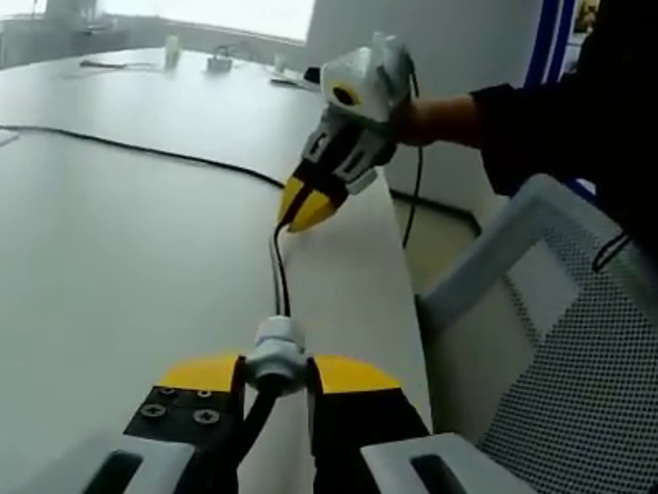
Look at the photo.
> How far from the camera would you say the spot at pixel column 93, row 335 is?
approximately 187 millimetres
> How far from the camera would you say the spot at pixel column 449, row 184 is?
approximately 2583 millimetres
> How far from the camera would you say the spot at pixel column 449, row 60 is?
approximately 2020 millimetres
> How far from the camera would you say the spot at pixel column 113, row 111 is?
approximately 537 millimetres
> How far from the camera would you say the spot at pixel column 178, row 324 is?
approximately 225 millimetres
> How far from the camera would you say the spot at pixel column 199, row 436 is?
approximately 69 millimetres
